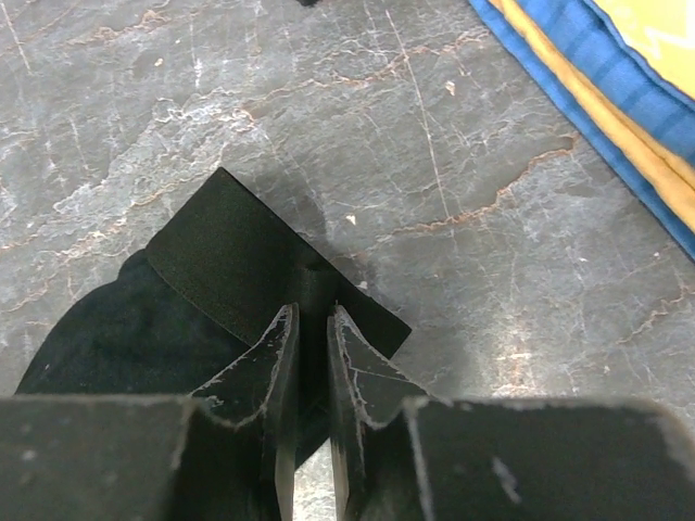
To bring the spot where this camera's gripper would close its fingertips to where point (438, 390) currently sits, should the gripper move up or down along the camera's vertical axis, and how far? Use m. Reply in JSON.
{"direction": "down", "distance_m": 0.026}

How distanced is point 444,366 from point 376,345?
24 mm

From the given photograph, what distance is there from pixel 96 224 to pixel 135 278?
3.5cm

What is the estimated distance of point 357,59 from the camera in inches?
6.92

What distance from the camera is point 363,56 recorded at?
6.90 inches

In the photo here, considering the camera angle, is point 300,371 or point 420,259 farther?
point 420,259

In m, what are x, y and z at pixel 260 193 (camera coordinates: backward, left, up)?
(-0.178, 0.034, 0.025)

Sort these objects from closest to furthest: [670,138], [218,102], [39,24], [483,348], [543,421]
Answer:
[543,421] → [670,138] → [483,348] → [218,102] → [39,24]

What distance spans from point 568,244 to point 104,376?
0.563ft

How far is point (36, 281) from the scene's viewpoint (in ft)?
0.64

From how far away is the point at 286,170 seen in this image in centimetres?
17.6

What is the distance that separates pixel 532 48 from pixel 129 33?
6.42 inches

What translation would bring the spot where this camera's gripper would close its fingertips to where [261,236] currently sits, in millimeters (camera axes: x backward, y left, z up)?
(-9, 19, 26)

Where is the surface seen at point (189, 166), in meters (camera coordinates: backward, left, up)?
(-0.185, 0.064, 0.038)

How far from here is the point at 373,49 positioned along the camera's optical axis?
17.5 centimetres

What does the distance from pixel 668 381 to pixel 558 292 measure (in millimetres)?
39

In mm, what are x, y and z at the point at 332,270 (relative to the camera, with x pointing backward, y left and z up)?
(-152, 5, -3)

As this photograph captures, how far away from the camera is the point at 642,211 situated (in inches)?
5.96

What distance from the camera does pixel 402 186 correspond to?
6.58 inches

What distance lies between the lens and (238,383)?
8.4cm

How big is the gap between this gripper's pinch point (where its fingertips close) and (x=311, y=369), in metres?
0.02

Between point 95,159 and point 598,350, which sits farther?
point 95,159

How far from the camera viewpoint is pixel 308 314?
140 mm

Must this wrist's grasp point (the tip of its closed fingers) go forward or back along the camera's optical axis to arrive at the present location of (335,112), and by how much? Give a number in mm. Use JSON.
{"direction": "forward", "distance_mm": 26}

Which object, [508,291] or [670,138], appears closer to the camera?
[670,138]

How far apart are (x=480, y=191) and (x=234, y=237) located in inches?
3.34

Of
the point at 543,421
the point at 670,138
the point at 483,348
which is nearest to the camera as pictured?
the point at 543,421
